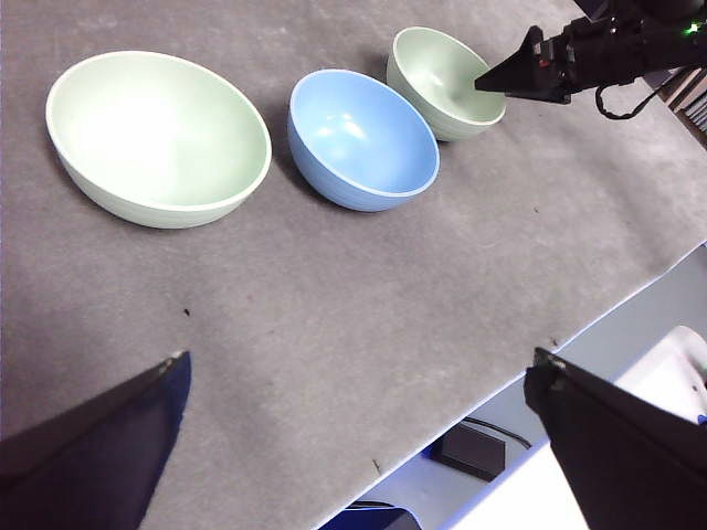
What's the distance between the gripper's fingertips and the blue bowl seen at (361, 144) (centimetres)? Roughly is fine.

It measures 37cm.

